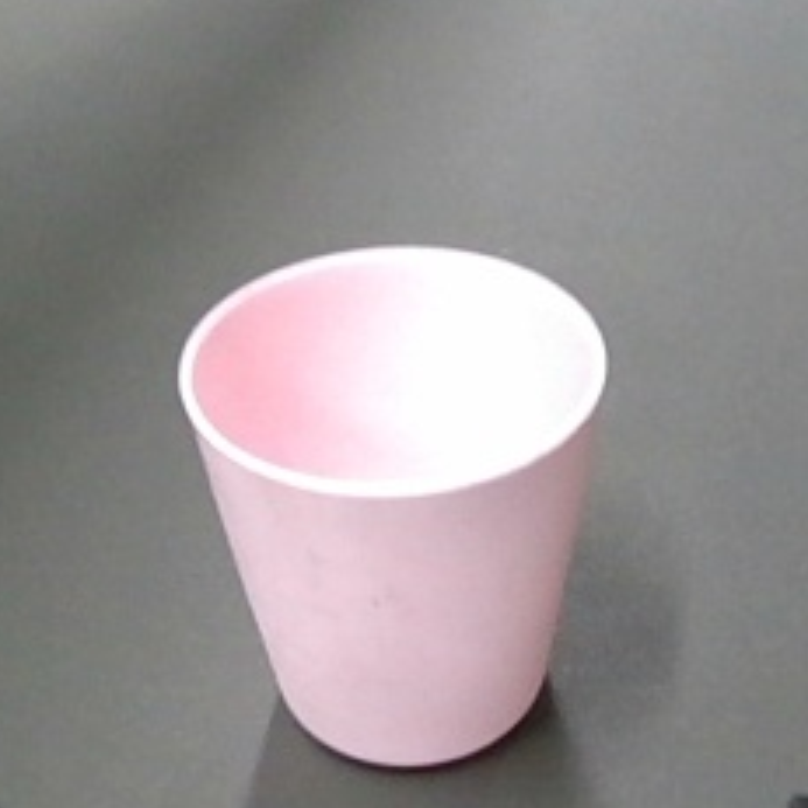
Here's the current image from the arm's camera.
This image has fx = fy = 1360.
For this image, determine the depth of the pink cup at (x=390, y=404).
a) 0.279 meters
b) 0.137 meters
a) 0.279 meters

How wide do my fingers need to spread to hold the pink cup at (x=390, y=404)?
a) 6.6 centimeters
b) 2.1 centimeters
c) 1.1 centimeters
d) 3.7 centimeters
a) 6.6 centimeters

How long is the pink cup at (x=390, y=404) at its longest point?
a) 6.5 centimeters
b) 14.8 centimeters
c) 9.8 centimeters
c) 9.8 centimeters

